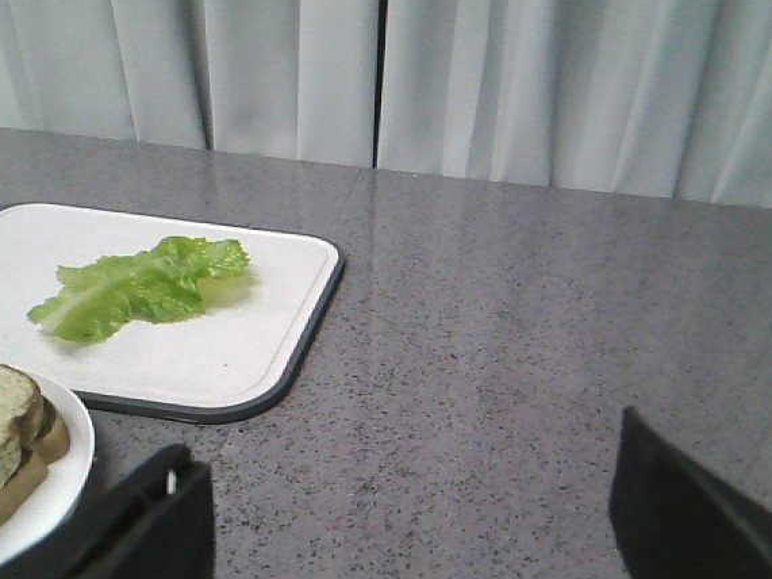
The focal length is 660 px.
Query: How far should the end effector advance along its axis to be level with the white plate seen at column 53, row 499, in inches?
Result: 6.7
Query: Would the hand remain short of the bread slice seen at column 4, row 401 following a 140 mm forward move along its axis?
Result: Yes
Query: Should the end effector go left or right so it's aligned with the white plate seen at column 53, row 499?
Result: left
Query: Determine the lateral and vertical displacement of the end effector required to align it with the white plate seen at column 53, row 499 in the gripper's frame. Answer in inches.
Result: 6.6 to the left and 5.1 down
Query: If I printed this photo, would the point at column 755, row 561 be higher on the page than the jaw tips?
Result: No
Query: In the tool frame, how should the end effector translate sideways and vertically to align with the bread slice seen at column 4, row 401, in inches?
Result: 7.7 to the left and 3.5 down
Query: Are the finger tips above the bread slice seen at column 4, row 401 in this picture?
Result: No
